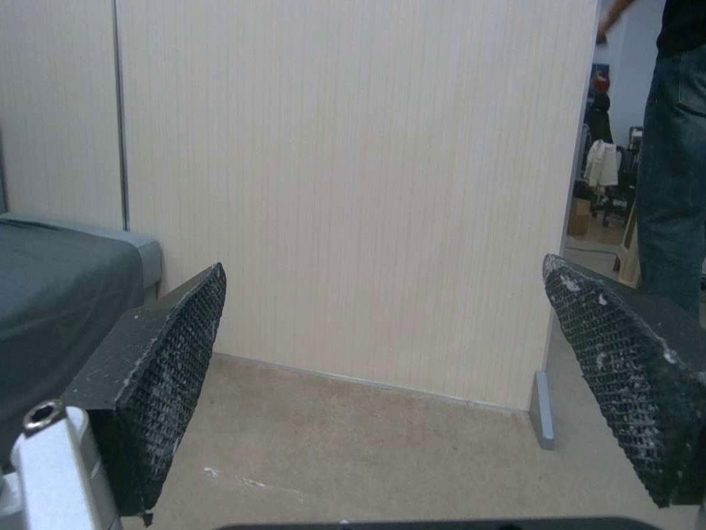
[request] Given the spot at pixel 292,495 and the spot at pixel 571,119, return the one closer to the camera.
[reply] spot at pixel 292,495
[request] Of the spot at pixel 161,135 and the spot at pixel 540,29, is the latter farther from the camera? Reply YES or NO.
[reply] NO
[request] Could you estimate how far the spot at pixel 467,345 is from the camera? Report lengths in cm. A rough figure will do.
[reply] 109
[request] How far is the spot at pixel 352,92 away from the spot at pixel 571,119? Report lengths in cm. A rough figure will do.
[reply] 55
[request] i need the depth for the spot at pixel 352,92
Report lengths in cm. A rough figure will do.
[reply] 101
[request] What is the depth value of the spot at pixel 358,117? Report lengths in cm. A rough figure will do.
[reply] 102
